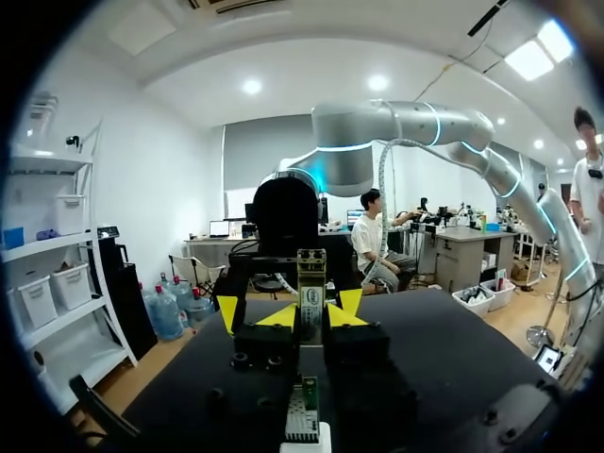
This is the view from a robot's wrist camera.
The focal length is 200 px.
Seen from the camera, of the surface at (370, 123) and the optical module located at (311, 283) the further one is the surface at (370, 123).
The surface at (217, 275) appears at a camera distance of 2.0 m.
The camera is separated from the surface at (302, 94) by 2.1 m.
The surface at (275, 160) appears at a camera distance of 2.8 m.
